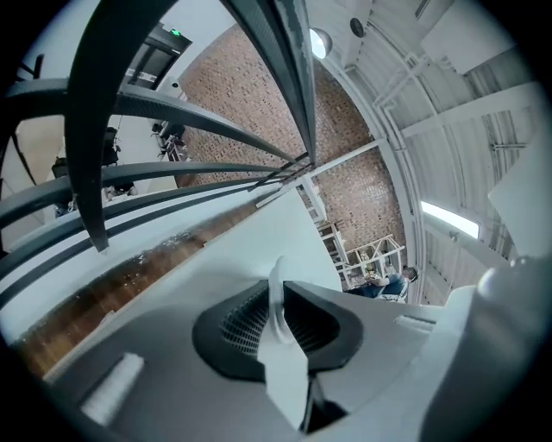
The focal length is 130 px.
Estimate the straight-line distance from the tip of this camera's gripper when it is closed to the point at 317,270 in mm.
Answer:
342

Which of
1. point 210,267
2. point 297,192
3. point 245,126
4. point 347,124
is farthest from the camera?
point 245,126

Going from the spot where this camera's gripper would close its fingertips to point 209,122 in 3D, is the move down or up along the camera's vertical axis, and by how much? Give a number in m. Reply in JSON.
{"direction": "up", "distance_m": 0.241}

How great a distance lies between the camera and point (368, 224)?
8.889 feet

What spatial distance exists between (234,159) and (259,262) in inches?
134.19

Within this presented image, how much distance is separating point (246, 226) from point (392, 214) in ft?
11.830

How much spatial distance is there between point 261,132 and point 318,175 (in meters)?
1.632

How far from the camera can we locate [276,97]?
7.513ft

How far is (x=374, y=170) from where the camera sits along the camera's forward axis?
2.320 meters

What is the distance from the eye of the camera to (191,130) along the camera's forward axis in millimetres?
3038

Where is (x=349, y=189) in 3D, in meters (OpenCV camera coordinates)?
(1.626, -0.640, 2.607)

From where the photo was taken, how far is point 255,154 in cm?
287.4

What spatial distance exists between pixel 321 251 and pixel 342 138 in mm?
2815

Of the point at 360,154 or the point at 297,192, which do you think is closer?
the point at 297,192

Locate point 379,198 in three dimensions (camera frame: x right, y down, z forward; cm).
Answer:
(232.3, -44.2, 246.9)

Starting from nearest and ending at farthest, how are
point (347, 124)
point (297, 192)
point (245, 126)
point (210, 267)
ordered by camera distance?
1. point (210, 267)
2. point (297, 192)
3. point (347, 124)
4. point (245, 126)

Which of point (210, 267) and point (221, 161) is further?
point (221, 161)

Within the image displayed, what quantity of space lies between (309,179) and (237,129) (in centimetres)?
157.8

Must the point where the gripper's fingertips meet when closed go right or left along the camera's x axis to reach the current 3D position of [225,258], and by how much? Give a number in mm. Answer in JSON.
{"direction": "left", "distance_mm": 65}

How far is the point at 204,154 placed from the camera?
3.196m

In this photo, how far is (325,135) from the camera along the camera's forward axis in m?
2.371

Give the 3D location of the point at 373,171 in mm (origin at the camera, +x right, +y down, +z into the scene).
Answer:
(2114, -1019, 2331)

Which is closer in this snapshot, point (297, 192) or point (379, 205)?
point (297, 192)

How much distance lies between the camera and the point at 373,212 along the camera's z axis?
8.510 feet

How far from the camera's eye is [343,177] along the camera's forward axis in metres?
2.564

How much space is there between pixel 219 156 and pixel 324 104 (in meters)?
2.803

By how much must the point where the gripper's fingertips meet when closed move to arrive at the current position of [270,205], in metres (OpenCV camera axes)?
(-0.020, -0.083, 0.186)
